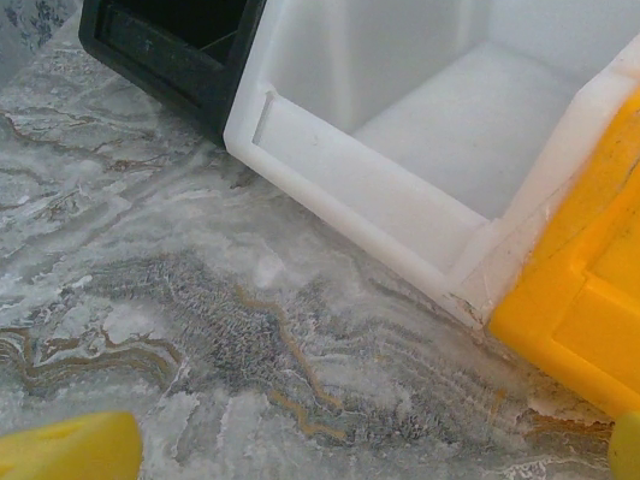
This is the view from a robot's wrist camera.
Input: Find the offset of the black bin at 137,31 from the fingertip point, expressed in the gripper frame. (in inches) Return JSON. Positive means left and up and forward.
Output: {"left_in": 4.2, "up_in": 2.9, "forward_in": 6.6}
Input: How big is the gap between the gripper tips and the white bin at 404,98? (in inches) Return JSON.
Output: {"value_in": 7.6}
